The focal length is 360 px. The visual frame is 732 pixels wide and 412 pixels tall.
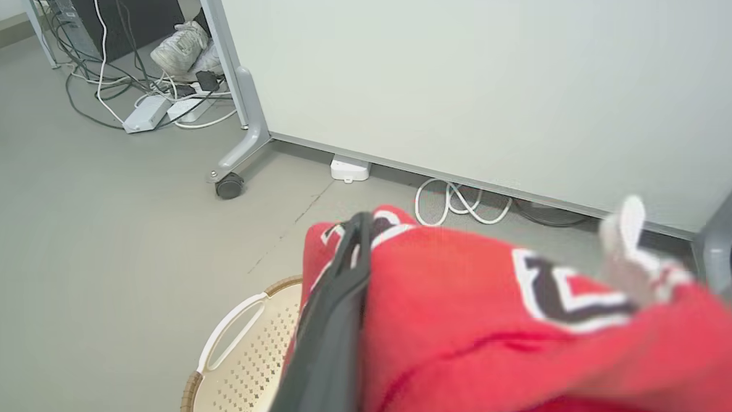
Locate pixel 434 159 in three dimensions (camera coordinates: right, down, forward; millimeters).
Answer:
(140, -97, 724)

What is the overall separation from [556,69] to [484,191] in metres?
0.331

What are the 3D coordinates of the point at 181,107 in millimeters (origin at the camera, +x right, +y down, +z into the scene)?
(-605, -323, 1172)

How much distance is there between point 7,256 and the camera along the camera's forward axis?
0.765m

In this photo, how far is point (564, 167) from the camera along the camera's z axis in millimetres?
604

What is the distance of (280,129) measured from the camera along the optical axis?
0.884 m

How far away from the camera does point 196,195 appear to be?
0.865 meters

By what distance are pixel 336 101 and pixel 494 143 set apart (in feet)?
1.082

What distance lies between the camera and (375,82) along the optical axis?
66.7 centimetres

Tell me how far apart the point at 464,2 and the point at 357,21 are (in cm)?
18.7

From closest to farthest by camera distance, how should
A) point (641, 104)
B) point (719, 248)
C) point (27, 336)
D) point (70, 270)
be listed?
point (641, 104), point (719, 248), point (27, 336), point (70, 270)

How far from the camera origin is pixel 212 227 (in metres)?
0.783

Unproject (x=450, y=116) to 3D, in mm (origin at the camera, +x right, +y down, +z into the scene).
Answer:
(153, -164, 641)

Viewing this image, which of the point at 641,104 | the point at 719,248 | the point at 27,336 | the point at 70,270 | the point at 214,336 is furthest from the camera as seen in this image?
the point at 70,270

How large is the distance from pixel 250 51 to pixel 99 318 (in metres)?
0.594

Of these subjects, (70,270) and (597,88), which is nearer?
(597,88)

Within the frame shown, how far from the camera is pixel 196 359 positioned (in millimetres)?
571

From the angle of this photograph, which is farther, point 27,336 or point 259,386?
point 27,336

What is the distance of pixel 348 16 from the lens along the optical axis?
60.6cm

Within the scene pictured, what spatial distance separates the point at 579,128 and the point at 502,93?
0.438 feet

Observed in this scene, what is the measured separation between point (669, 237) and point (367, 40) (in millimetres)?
694

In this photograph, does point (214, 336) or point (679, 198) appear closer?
point (214, 336)

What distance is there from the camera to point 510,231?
0.713 meters
